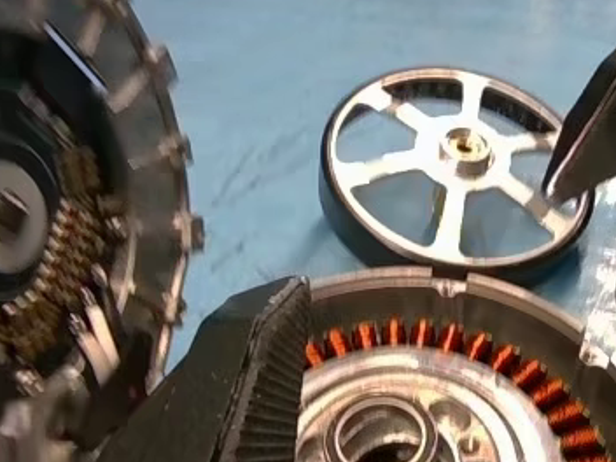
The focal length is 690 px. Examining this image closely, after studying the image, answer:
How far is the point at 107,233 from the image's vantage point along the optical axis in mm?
120

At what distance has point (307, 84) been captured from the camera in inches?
12.65

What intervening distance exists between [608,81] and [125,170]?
92 mm

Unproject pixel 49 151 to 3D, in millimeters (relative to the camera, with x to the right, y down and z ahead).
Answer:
(-38, -12, 109)

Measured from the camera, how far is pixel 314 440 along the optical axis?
129 millimetres

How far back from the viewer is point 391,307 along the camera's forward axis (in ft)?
0.51

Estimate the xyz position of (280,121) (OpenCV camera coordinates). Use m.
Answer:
(-0.011, -0.046, 0.294)

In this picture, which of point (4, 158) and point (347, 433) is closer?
point (4, 158)

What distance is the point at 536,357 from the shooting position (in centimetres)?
13.9

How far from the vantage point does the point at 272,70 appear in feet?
1.11

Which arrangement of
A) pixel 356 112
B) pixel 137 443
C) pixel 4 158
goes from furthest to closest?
1. pixel 356 112
2. pixel 4 158
3. pixel 137 443

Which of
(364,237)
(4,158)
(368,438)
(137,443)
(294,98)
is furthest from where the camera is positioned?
(294,98)

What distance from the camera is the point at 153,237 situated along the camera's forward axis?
0.427 ft

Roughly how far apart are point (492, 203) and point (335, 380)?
0.281 ft

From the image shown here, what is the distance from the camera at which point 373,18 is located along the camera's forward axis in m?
0.39

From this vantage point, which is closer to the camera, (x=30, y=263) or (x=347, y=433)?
(x=30, y=263)

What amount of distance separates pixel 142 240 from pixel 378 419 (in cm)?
5.4

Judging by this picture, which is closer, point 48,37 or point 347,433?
point 48,37

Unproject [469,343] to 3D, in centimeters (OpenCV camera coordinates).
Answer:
(3.4, 2.4, 14.4)

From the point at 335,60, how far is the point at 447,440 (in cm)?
25.0

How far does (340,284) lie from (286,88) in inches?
7.16

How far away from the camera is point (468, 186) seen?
196 mm

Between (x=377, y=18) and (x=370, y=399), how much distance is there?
0.30 m
